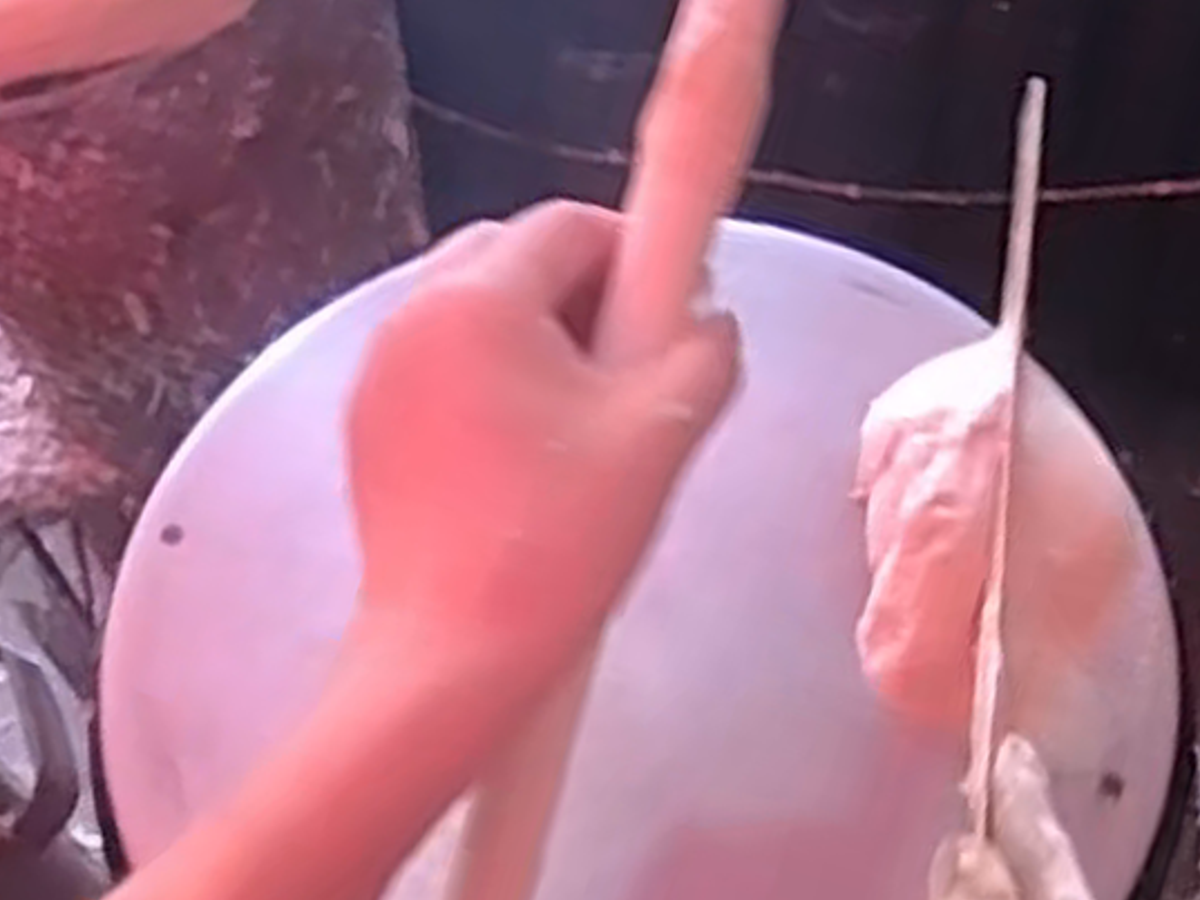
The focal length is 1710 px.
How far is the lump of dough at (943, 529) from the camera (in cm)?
60.7
